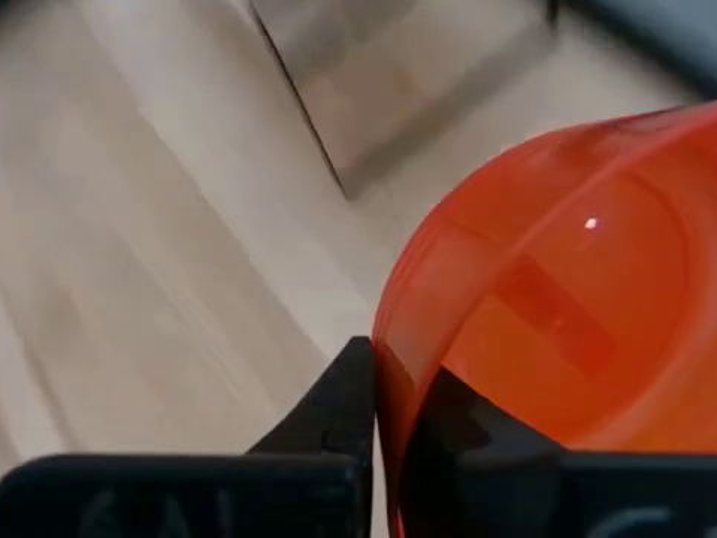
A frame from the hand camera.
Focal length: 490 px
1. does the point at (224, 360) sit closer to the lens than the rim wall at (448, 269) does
No
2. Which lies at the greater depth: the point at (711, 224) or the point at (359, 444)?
The point at (711, 224)
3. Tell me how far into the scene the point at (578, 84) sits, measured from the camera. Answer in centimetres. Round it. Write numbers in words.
Thirty-four centimetres
